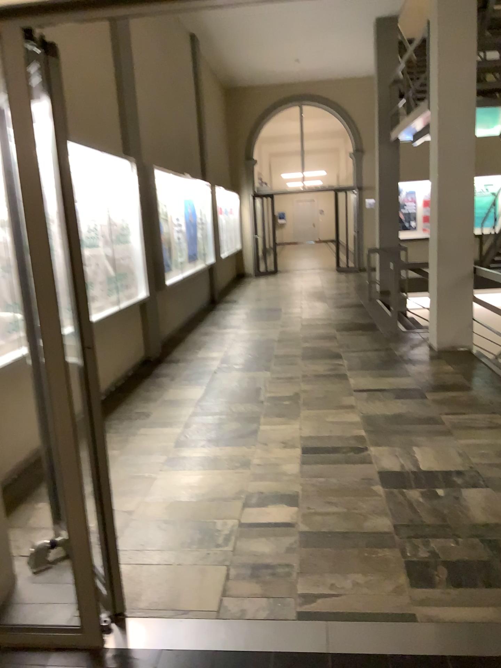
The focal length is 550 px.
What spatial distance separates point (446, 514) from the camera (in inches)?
107

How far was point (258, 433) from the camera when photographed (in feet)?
12.8

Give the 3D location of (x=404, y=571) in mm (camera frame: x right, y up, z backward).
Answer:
(642, -1014, -2299)

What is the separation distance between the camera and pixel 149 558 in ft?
8.16

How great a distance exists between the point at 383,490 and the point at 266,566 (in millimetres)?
889

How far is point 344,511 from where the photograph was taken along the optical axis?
9.20ft

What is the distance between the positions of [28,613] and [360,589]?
4.30 feet

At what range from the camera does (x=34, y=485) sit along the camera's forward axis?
6.61ft

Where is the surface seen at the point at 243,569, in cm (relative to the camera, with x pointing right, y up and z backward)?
(-3, -105, -240)

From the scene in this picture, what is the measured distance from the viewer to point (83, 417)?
6.59ft

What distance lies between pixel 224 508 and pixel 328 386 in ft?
6.81

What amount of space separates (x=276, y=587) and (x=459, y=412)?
232cm

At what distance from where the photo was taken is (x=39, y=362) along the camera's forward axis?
1.82 meters

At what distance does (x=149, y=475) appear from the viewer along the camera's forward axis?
3350 mm

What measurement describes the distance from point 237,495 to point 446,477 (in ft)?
3.83

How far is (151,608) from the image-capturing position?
2170 mm

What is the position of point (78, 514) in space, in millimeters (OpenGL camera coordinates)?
(-602, -659, -1953)
